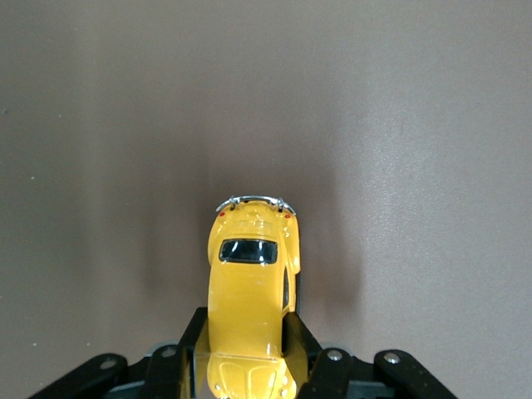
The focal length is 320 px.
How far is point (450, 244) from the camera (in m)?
0.158
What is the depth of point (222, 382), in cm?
13.4
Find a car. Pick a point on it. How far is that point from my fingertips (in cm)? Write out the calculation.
Where the fingertips would meet: pixel (248, 324), depth: about 16.4 cm
Car: pixel (253, 238), depth: about 13.7 cm
Forward = object depth - fingertip depth = 13.7 - 16.4 = -2.7 cm
Right of the fingertips: about 0.4 cm
Down from the fingertips: about -4.7 cm
Straight-line distance = sqrt(forward^2 + right^2 + down^2) = sqrt((-2.7)^2 + 0.4^2 + (-4.7)^2) = 5.4 cm
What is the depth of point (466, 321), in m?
0.160
